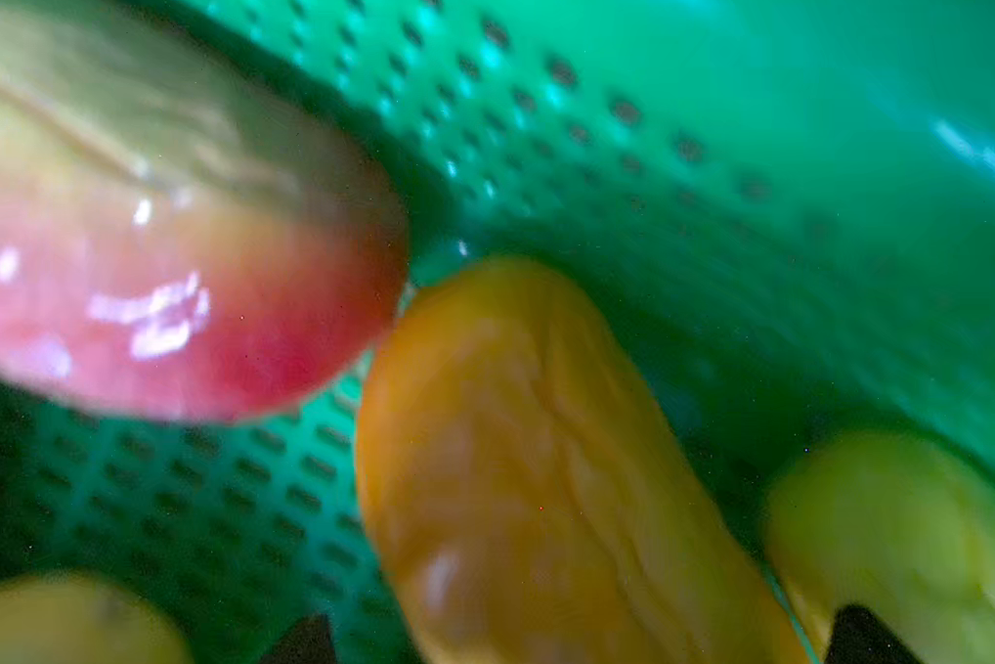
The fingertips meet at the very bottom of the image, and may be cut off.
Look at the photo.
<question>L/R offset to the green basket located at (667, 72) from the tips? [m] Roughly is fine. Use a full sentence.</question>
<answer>Relative to the jaws, the side-to-side position of the green basket located at (667, 72) is 0.01 meters to the right.</answer>
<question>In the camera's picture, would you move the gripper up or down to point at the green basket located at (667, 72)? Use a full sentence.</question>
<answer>For pointing at the green basket located at (667, 72), the required shift in the wrist image is up.</answer>
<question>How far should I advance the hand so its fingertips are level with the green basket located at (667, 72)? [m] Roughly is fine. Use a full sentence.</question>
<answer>Projected onto the approach axis, the distance from the fingertips to the green basket located at (667, 72) comes to 0.01 meters.</answer>
